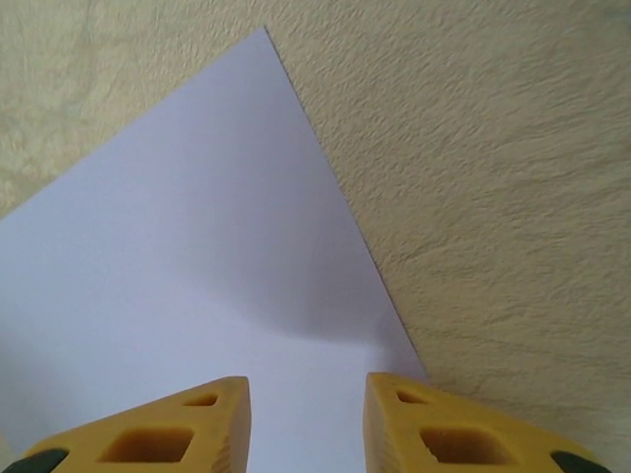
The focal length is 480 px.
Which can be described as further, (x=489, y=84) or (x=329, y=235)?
(x=329, y=235)

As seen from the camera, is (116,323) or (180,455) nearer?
(180,455)

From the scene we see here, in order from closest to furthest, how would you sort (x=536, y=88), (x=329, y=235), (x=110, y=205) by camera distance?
(x=536, y=88) → (x=329, y=235) → (x=110, y=205)

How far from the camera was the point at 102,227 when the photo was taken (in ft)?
0.405

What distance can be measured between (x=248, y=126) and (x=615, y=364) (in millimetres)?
75

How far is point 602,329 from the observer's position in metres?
0.076

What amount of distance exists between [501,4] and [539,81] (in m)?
0.012

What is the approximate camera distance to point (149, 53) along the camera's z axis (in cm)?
9.8

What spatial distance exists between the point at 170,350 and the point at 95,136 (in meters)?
0.058

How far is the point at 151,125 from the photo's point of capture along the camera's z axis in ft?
0.342

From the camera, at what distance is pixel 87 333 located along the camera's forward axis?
0.474ft

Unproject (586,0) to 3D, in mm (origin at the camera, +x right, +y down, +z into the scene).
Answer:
(35, -31, 62)

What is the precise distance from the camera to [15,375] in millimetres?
177

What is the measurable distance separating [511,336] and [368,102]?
1.85 inches

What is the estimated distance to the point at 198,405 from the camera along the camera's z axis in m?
0.080

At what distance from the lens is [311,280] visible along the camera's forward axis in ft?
0.323

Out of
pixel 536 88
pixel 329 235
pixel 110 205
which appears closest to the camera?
pixel 536 88

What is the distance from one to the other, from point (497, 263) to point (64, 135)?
105 mm

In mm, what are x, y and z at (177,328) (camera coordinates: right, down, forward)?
(-35, 23, 123)

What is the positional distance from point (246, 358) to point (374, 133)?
0.063 metres

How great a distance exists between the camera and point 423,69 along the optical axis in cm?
7.5

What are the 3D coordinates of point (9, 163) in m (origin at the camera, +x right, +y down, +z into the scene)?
(-0.087, -0.021, 0.133)

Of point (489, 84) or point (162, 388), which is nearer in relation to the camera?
point (489, 84)
